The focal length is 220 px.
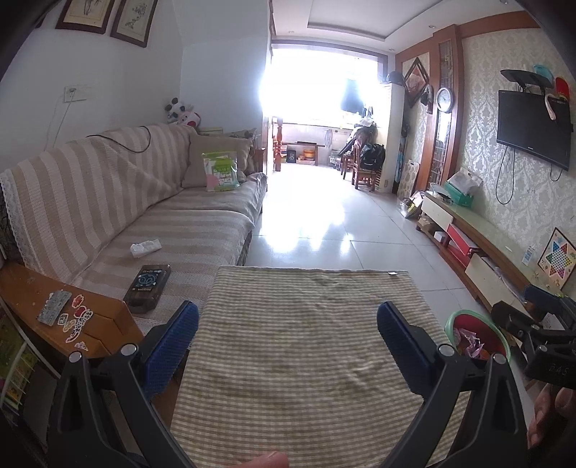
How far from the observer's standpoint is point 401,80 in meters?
2.198

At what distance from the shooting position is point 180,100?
158.8cm

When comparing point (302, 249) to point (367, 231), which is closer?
point (302, 249)

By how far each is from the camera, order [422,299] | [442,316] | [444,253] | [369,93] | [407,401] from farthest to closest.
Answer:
[369,93]
[444,253]
[442,316]
[422,299]
[407,401]

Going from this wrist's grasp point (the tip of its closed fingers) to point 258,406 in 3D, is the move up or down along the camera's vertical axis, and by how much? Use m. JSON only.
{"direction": "down", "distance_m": 0.217}

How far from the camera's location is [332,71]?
3.179m

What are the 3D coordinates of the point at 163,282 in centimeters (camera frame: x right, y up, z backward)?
(-35.9, -11.5, -55.9)

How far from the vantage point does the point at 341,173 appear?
3.778 meters

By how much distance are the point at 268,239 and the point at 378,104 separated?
2.855 metres

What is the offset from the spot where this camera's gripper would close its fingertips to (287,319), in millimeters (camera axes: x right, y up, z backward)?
(-1, -122, -307)

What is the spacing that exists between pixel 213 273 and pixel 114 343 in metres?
0.426

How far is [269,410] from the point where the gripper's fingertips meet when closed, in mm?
261

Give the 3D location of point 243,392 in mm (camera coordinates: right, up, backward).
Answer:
(-72, -238, -290)

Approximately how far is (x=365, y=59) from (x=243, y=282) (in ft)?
14.741

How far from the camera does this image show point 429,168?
2099 mm

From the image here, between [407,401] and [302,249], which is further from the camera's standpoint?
[302,249]

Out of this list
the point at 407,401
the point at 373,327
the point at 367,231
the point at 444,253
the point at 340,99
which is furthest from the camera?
the point at 340,99

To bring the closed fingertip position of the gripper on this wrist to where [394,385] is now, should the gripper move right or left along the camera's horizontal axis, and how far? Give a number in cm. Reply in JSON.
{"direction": "right", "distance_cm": 18.6}

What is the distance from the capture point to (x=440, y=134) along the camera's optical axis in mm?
1810

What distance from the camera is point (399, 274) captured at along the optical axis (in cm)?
58.5

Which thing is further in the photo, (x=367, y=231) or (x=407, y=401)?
(x=367, y=231)

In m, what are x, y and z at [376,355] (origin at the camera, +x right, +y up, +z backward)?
(0.168, -0.214, -0.360)

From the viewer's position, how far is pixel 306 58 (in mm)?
3053

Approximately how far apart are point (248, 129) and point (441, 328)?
1818 millimetres

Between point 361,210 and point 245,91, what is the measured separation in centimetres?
169.3

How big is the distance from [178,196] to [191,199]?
15.3cm

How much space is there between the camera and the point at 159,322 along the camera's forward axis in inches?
17.54
